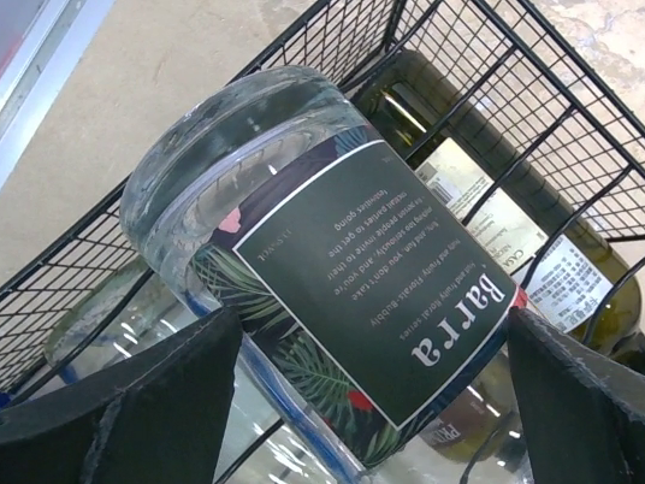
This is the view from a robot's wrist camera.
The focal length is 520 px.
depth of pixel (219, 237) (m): 0.140
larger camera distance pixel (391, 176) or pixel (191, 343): pixel (391, 176)
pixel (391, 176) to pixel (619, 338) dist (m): 0.218
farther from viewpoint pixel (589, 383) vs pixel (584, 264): pixel (584, 264)
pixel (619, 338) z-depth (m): 0.281
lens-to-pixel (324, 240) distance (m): 0.137
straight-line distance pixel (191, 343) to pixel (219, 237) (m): 0.031
